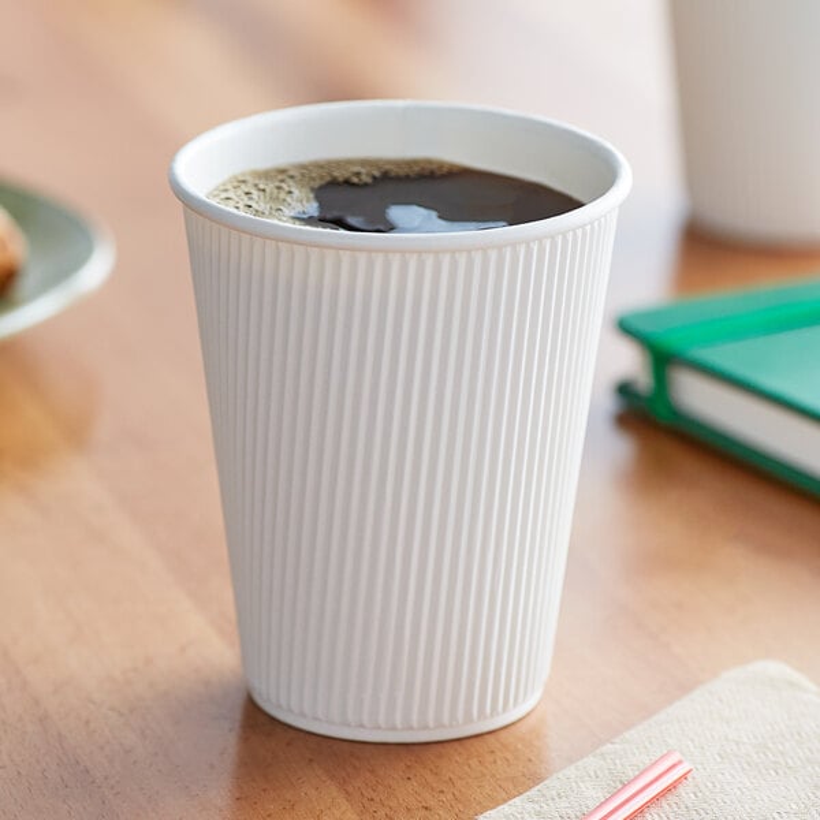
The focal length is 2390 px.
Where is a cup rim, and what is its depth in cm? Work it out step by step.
Pixel: (402, 239)
Edge pixels: (172, 190), (627, 190)
Apparent size = 627 − 172 = 455 px
Real size ≈ 8.7 cm
Depth = focal length × real size ÷ apparent size = 2390 × 8.7 ÷ 455 = 45.7 cm
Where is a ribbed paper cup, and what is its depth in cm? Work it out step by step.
Pixel: (401, 418)
Edge pixels: (395, 741), (406, 101)
Apparent size = √((406 − 395)² + (741 − 101)²) = 640 px
Real size ≈ 12.9 cm
Depth = focal length × real size ÷ apparent size = 2390 × 12.9 ÷ 640 = 48.2 cm
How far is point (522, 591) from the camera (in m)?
0.502
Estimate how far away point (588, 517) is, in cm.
60.6
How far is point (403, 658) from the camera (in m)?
0.500
